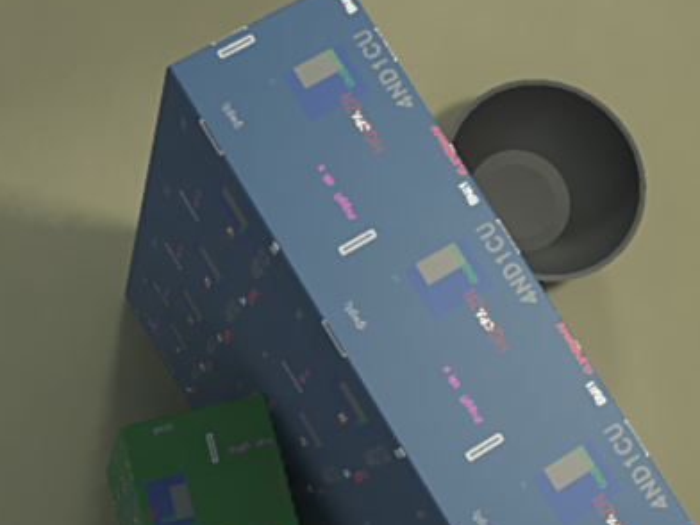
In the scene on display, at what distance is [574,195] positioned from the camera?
694 mm

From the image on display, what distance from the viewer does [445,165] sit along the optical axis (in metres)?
0.366

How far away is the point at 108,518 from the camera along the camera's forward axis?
0.605 metres

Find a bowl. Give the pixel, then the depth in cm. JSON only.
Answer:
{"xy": [554, 174], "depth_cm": 69.7}

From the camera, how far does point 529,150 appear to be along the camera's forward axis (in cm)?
69.7

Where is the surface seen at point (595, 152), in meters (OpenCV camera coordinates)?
(0.129, -0.058, 0.686)

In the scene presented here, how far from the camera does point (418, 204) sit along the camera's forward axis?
36.1 centimetres

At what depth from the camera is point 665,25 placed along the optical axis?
29.11 inches

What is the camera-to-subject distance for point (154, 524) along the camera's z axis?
1.410ft

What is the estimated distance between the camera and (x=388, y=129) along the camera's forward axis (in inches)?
14.37
